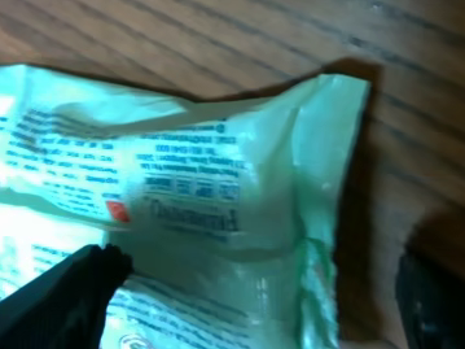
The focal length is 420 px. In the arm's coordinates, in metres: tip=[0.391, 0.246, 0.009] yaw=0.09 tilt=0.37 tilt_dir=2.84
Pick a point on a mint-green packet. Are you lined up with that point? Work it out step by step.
Mint-green packet: pixel (99, 162)
Where the gripper would land: (254, 269)
Offset right in the picture ≈ -0.035 m
Offset up in the picture ≈ 0.023 m
Picture right, in the arm's axes = (cos(yaw), sin(yaw)) = (cos(0.09), sin(0.09)) = (0.996, 0.090)
Picture up, in the arm's axes = (-sin(yaw), cos(yaw)) = (-0.090, 0.996)
Move = offset right * picture right + offset up * picture up = -0.035 * (0.996, 0.090) + 0.023 * (-0.090, 0.996) = (-0.037, 0.020) m
Goal = tip + move = (0.391, 0.246) + (-0.037, 0.020) = (0.354, 0.266) m
Distance to move = sqrt((-0.037)^2 + 0.020^2) = 0.042 m
Lined up (within 0.02 m)? 0.042 >= 0.02, so no
